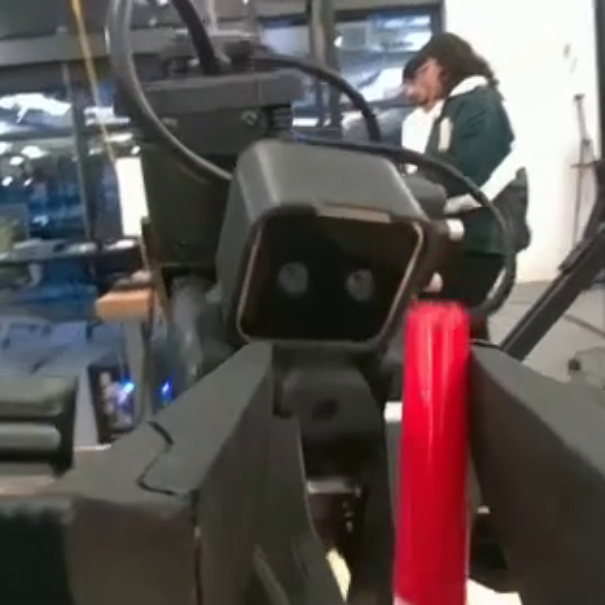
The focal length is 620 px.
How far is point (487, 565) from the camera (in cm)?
18.5
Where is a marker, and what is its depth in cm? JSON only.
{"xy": [435, 433], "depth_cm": 9.4}
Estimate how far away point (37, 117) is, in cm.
429.8
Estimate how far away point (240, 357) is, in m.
0.099
